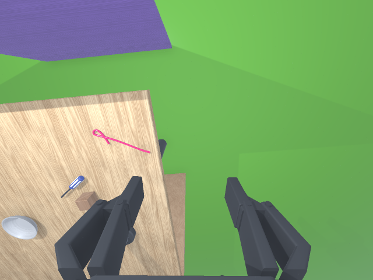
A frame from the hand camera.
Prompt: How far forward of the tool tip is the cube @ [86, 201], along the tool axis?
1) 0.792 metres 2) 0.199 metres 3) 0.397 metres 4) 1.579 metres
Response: 2

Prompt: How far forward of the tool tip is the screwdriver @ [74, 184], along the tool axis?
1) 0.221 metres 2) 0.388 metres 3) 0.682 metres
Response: 1

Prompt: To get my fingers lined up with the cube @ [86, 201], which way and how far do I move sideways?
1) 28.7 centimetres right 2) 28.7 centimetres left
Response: 2

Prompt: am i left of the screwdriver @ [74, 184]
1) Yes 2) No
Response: 2

